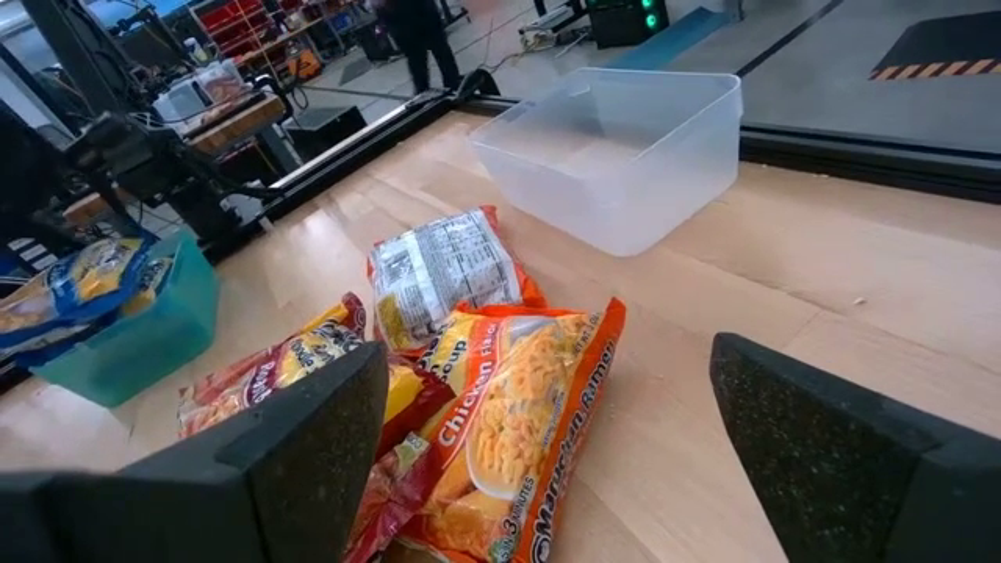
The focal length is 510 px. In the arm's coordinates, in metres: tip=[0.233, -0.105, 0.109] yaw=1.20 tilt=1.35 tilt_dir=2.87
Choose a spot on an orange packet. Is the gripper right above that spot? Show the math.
Orange packet: at (509, 413)
Spot straight below the gripper: below the picture
Error right in the picture ≈ -0.041 m
Error up in the picture ≈ 0.067 m
Picture right, in the arm's axes = (cos(yaw), sin(yaw)) = (cos(1.20), sin(1.20)) = (0.362, 0.932)
Picture up, in the arm's axes = (-sin(yaw), cos(yaw)) = (-0.932, 0.362)
Move = error right × picture right + error up × picture up = -0.041 × (0.362, 0.932) + 0.067 × (-0.932, 0.362) = (-0.077, -0.014) m
Target = tip + move = (0.233, -0.105) + (-0.077, -0.014) = (0.156, -0.119) m
Length of the move = √((-0.077)² + (-0.014)²) = 0.078 m
Lined up (within 0.02 m)? 0.078 ≥ 0.02, so no
